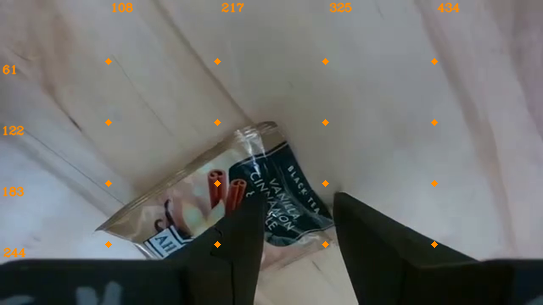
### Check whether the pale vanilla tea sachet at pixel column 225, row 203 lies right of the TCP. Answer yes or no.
No.

